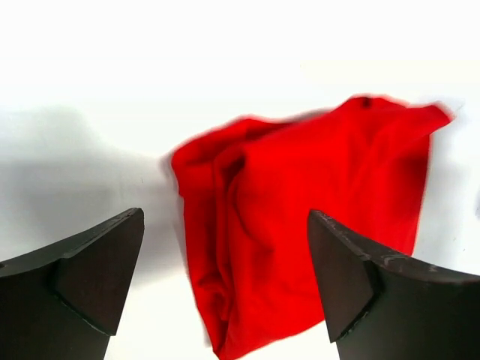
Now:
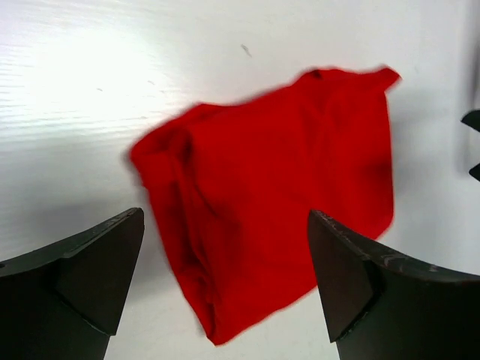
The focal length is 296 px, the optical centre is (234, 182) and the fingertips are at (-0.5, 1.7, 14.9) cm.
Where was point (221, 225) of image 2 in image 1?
[252, 248]
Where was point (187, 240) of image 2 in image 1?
[214, 256]
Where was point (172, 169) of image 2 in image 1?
[213, 182]
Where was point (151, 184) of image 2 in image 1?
[187, 194]
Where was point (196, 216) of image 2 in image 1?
[229, 234]
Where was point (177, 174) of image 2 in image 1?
[217, 187]
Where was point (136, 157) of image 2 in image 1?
[176, 163]
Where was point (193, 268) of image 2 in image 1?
[214, 283]
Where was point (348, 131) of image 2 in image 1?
[391, 170]
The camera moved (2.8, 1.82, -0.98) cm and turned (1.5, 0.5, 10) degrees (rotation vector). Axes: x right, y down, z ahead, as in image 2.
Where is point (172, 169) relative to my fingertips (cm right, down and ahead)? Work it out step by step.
Same point in image 1: (213, 182)
Lens distortion: small
Corrected for the turn = (213, 182) rotated by (-1.5, -0.5, -10) degrees = (211, 194)
Parallax in x = 211 - 172 = 39 px
Pixels from centre = 211 - 234 = -23 px
Depth = (focal length * move right - pixels from centre * move ahead) / parallax = (296 * 2.8 - (-23) * (-0.98)) / 39 = (828.8 - 22.54) / 39 = 806.26 / 39 = 20.7 cm
Right of the camera = (x - centre x) * depth / focal length = (172 - 234) * 20.7 / 296 = -4.3 cm
Down from the camera = (y - centre y) * depth / focal length = (169 - 182) * 20.7 / 296 = -0.9 cm
Offset = (right, down, depth) - fingertips = (-4.3, -0.9, 20.7) - (-0.5, 1.7, 14.9) = (-3.8, -2.6, 5.8) cm
Between the fingers? no
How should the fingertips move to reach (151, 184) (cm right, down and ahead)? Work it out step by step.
Same point in image 1: (187, 194)
Lens distortion: small
Corrected for the turn = (187, 194) rotated by (-1.5, -0.5, -10) degrees = (188, 210)
Parallax in x = 188 - 151 = 37 px
Pixels from centre = 188 - 234 = -46 px
Depth = (focal length * move right - pixels from centre * move ahead) / parallax = (296 * 2.8 - (-46) * (-0.98)) / 37 = (828.8 - 45.08) / 37 = 783.72 / 37 = 21.2 cm
Right of the camera = (x - centre x) * depth / focal length = (151 - 234) * 21.2 / 296 = -5.9 cm
Down from the camera = (y - centre y) * depth / focal length = (184 - 182) * 21.2 / 296 = 0.1 cm
Offset = (right, down, depth) - fingertips = (-5.9, 0.1, 21.2) - (-0.5, 1.7, 14.9) = (-5.4, -1.6, 6.3) cm
Between the fingers? no
